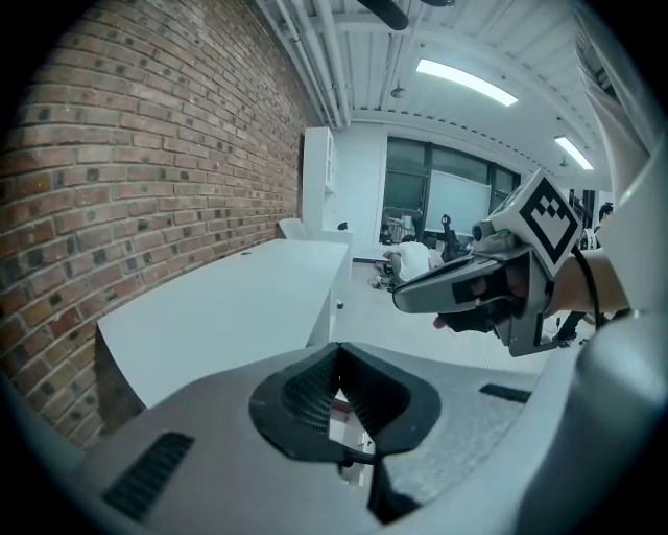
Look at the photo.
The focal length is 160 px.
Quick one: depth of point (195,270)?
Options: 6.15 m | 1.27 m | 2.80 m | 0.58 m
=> 0.58 m
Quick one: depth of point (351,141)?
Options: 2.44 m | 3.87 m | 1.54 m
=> 2.44 m
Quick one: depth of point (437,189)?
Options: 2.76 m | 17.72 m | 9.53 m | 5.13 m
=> 2.76 m
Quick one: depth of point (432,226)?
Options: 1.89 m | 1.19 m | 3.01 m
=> 3.01 m
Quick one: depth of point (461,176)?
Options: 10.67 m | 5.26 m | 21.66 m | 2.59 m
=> 2.59 m
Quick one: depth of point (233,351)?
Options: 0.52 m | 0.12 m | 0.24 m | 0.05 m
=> 0.24 m
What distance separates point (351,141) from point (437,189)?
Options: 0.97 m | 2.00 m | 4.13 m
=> 2.00 m
